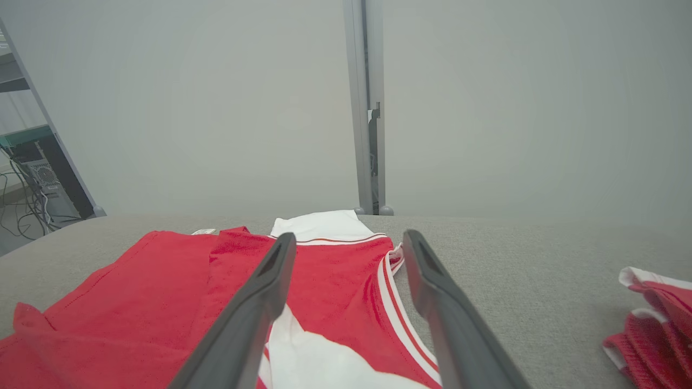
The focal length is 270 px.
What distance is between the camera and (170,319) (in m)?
0.243

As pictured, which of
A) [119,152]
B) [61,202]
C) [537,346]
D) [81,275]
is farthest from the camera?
[61,202]

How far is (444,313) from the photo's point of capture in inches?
2.82

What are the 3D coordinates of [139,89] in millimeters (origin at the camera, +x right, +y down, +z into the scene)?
(-555, -344, 698)

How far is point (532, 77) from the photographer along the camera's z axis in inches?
20.06

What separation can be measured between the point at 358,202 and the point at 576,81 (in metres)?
0.520

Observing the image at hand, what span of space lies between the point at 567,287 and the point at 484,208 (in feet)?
1.428

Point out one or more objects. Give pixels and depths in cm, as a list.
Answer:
- garment [162, 292]: 27.8 cm

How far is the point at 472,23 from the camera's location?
49.4cm

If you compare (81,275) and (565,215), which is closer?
(81,275)

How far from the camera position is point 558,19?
459 millimetres

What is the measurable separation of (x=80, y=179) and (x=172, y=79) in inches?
22.48

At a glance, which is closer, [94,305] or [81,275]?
[94,305]

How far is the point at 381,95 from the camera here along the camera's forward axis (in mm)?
595

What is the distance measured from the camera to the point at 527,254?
0.297 meters

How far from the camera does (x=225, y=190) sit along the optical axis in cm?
79.5

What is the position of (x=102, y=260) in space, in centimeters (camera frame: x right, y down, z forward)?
(-33.8, 6.1, 36.1)

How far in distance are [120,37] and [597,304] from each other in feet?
3.408
